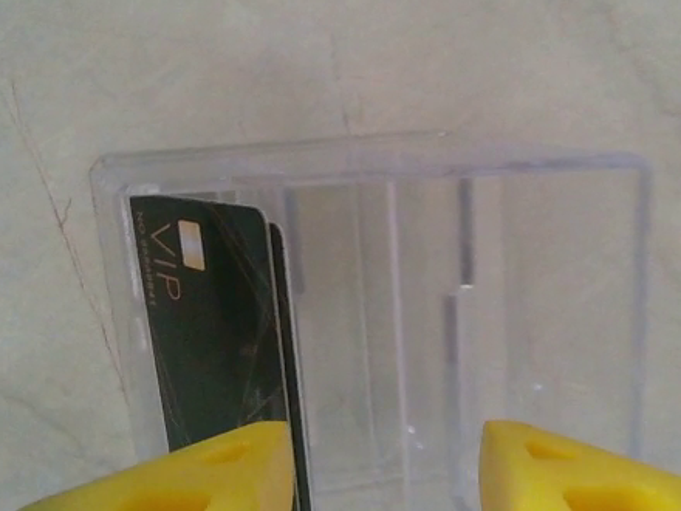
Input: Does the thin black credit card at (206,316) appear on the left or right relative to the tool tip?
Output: left
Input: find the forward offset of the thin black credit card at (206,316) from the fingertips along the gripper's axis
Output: 0.042 m
